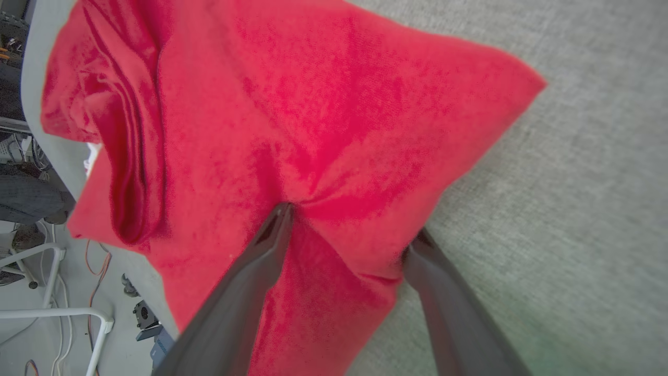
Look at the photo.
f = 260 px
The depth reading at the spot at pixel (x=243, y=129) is 11.5 cm.
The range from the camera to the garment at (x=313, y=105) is 9.8 cm.
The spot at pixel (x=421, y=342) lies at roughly 9.0 cm from the camera.
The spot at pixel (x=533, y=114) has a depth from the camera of 7.2 cm.
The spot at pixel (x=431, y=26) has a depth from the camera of 8.2 cm.
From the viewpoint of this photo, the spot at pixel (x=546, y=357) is 7.4 cm away.
